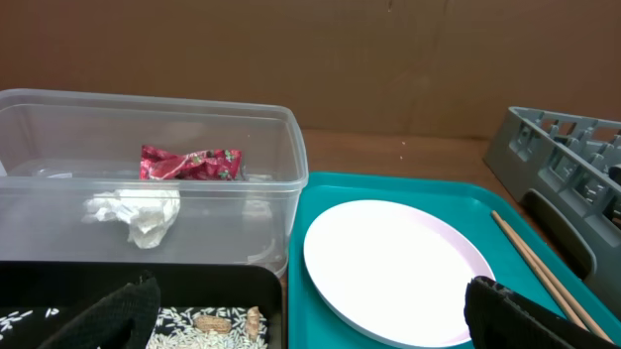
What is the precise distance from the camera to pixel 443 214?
16.83 inches

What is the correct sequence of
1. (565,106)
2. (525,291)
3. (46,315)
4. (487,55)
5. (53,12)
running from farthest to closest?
1. (565,106)
2. (487,55)
3. (53,12)
4. (525,291)
5. (46,315)

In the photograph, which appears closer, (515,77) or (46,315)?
(46,315)

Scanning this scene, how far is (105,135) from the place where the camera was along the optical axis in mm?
390

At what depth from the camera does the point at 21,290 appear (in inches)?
9.49

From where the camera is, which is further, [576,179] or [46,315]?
[576,179]

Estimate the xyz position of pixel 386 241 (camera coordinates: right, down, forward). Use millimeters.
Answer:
(84, 74, 354)

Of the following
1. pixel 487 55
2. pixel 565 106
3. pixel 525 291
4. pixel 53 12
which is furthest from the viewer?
pixel 565 106

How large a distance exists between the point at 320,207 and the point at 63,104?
0.32 meters

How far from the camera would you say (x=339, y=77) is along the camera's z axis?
577mm

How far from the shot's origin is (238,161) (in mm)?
360

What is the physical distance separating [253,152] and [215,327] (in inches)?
8.82

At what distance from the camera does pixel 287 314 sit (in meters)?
0.27

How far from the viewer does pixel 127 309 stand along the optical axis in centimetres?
8.0

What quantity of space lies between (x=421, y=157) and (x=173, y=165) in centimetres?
41.3

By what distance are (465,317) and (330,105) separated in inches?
21.09

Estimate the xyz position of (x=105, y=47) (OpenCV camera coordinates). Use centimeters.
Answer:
(-32.9, -20.4, 51.4)

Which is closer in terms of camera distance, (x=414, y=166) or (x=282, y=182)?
(x=282, y=182)

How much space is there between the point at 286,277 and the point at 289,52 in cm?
39.0

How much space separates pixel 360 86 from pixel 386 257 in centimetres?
35.5

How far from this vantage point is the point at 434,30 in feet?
1.81

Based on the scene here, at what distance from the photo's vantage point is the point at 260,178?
0.42 m

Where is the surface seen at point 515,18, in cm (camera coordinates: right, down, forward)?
(35.9, -27.3, 55.6)
